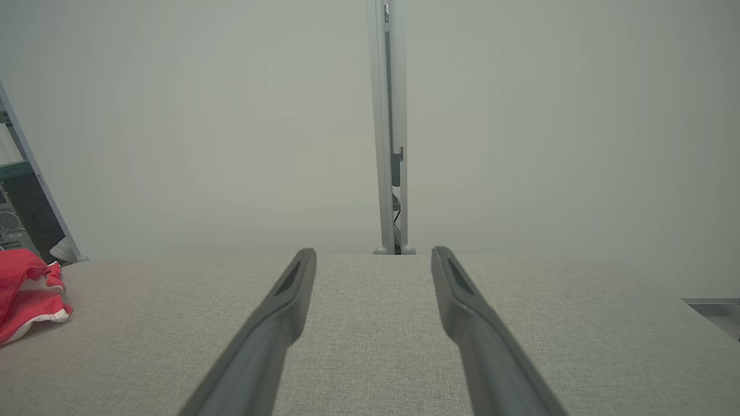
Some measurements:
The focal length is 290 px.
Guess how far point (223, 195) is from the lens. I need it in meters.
0.737m
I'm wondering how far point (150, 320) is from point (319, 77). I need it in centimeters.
55.3cm
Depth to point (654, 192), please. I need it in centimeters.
63.0cm
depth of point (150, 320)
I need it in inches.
12.9in
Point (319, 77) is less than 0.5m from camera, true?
no
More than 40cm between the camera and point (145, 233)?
yes
